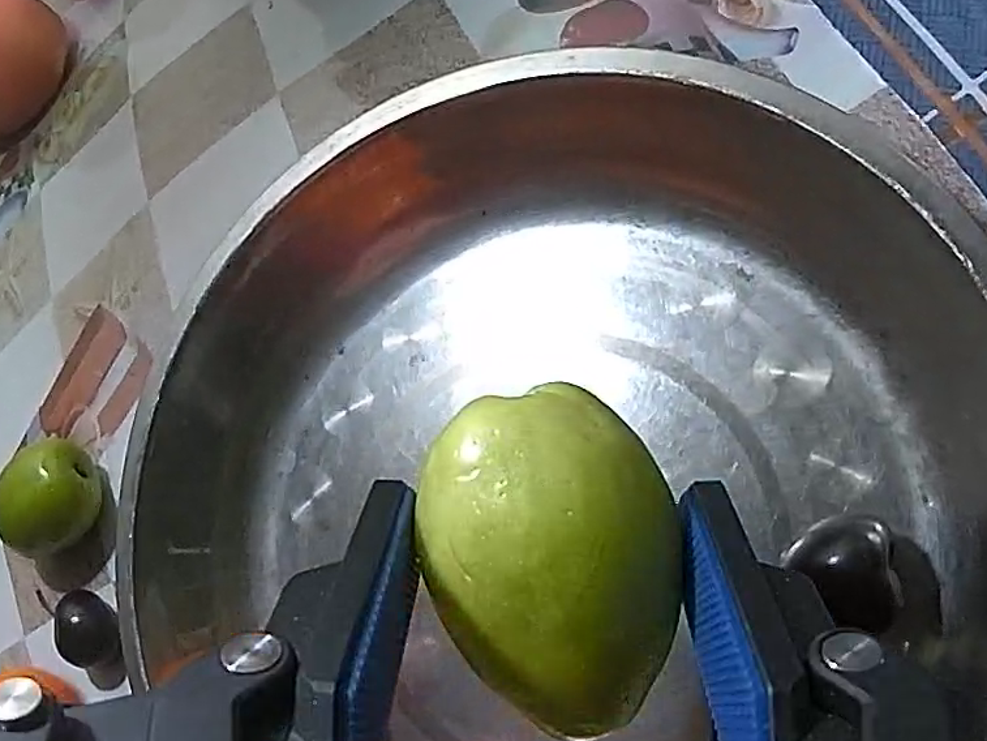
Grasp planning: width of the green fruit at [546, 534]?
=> 3.6 cm
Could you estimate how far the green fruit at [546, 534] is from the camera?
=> 10.1 cm
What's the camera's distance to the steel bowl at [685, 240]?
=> 19.2 cm
